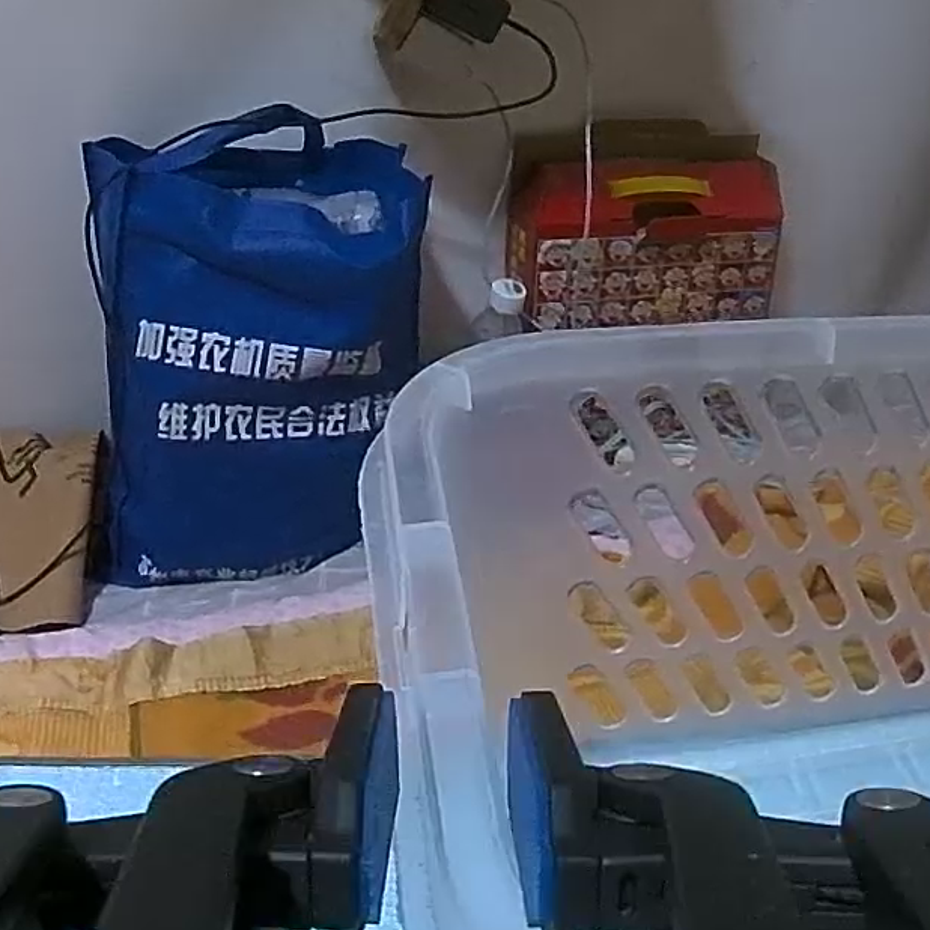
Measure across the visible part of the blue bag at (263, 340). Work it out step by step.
Actual span ≈ 23.5 cm
Endpoints: (108, 350), (416, 332)
Span in pixels = sqrt((416 - 108)^2 + (350 - 332)^2) = 309 px
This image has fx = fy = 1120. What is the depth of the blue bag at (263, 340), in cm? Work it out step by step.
Depth = focal length * actual span / span in pixels = 1120 * 23.5 / 309 = 85.2 cm
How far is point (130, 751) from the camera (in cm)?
66.9
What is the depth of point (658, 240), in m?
0.979
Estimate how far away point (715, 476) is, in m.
0.271
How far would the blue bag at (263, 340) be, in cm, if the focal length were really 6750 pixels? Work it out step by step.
Depth = focal length * actual span / span in pixels = 6750 * 23.5 / 309 = 513.3 cm
